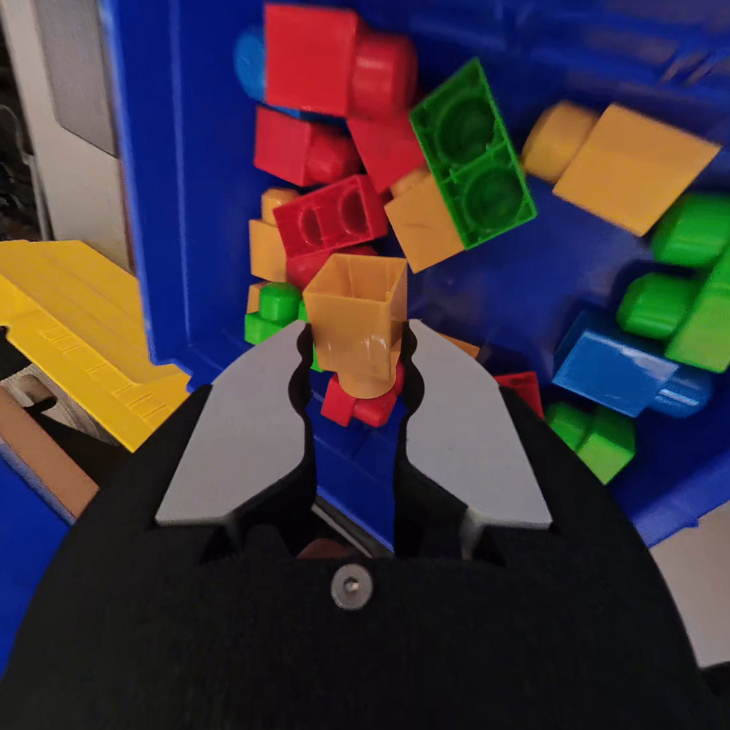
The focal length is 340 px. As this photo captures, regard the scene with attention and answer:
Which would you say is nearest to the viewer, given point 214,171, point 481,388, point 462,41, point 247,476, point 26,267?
point 247,476

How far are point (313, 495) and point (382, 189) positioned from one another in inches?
5.95

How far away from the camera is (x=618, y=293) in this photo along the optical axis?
0.17 meters

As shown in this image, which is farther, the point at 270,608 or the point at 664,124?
the point at 664,124

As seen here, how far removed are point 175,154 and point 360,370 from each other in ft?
0.49

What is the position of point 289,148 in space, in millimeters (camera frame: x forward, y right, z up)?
(184, -43, 122)

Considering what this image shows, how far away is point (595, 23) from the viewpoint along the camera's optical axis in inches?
3.33

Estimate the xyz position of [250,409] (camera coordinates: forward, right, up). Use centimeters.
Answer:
(8.5, -2.9, -1.1)

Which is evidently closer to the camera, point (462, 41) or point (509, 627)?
point (509, 627)

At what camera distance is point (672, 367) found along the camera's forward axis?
0.477 ft

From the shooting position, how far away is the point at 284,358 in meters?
0.10

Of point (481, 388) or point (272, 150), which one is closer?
point (481, 388)

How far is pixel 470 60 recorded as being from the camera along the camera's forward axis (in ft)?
0.42

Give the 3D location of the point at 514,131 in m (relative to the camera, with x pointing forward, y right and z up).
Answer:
(0.159, 0.071, 0.112)

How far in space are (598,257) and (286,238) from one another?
6.65 inches

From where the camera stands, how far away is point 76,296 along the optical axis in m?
0.32

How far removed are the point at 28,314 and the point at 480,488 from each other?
551mm

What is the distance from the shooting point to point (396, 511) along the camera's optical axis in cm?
18.4

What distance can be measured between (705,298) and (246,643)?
0.579ft

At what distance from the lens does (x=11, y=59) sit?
1.057 ft

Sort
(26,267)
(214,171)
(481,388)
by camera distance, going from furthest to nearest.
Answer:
(26,267)
(214,171)
(481,388)

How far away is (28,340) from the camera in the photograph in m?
0.38

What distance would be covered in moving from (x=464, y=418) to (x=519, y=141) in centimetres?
15.1
